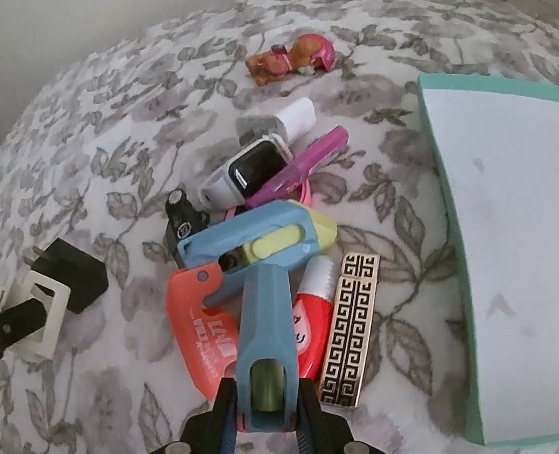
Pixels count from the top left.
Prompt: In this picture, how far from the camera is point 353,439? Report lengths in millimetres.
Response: 74 millimeters

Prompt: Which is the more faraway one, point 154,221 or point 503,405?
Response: point 154,221

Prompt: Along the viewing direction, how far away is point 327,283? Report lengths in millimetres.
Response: 166 millimeters

